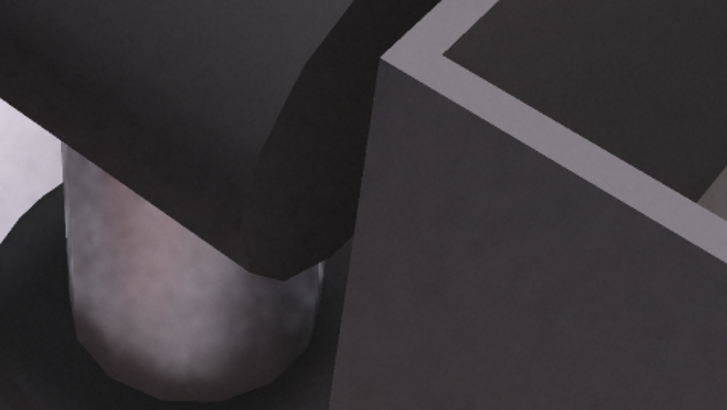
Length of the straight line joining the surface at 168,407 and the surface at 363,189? 16.5 cm
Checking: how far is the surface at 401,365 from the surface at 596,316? 5.6 cm
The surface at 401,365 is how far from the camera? 32.6 cm
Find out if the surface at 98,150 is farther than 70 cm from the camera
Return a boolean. False
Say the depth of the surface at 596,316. 28.1 cm
